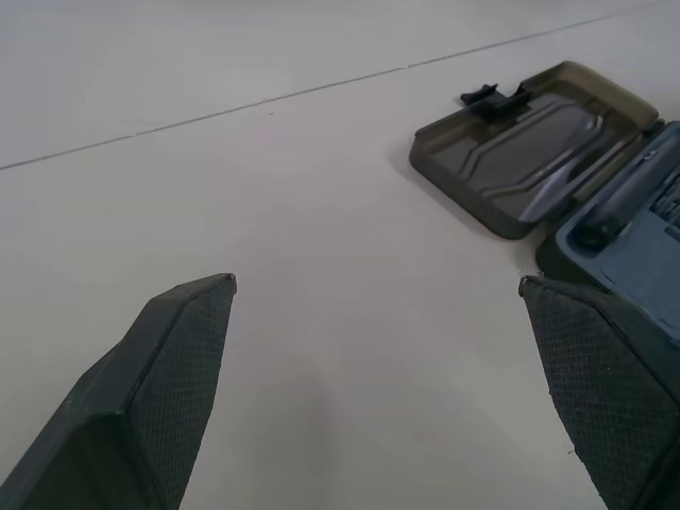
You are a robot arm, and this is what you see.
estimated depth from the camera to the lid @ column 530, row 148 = 26.7 cm
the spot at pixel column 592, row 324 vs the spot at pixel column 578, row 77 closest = the spot at pixel column 592, row 324
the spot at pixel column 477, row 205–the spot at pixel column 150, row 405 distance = 19.5 cm
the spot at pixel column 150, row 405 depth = 6.0 cm
